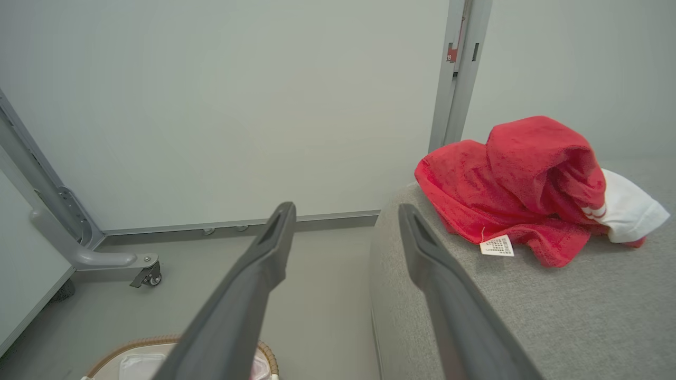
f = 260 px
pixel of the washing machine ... not visible
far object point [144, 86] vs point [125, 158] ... point [125, 158]
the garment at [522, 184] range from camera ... 219 millimeters
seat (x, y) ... [554, 312]
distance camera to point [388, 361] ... 307 millimeters
